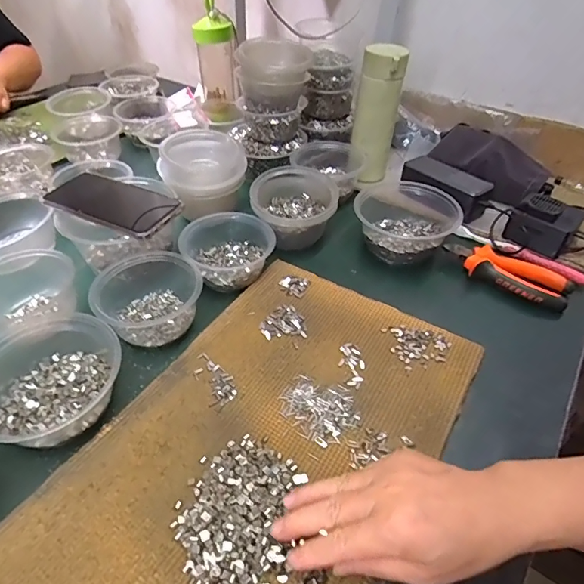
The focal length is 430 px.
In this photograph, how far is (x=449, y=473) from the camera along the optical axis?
293mm

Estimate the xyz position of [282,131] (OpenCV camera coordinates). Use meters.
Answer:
(-0.015, -0.255, 0.672)

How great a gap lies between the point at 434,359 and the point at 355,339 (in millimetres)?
83

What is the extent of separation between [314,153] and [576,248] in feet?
1.302

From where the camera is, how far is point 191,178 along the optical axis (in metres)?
0.583

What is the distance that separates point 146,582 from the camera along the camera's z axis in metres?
0.303

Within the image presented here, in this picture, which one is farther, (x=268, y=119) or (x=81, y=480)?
(x=268, y=119)

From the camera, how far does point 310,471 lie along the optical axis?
0.362 meters

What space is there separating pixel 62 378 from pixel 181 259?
173 mm

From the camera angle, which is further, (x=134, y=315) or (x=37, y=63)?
(x=37, y=63)

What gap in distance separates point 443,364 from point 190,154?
453 millimetres

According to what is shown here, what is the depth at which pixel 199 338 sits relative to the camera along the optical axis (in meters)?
0.466

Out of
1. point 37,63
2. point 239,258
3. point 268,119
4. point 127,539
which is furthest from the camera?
point 37,63

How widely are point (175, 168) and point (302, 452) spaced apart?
402 mm

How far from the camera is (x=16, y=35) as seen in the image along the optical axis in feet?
3.115

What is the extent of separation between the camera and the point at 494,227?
1.966 feet

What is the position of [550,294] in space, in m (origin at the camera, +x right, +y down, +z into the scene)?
(0.306, 0.002, 0.513)

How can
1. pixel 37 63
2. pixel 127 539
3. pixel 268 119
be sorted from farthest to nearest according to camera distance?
pixel 37 63 → pixel 268 119 → pixel 127 539

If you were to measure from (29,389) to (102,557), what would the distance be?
0.575 ft

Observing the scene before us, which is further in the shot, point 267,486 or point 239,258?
point 239,258

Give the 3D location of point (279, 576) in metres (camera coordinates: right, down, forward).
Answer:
(-0.009, 0.201, 0.305)

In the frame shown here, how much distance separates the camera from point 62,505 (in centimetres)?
34.0

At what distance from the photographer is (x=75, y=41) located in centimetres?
127.0
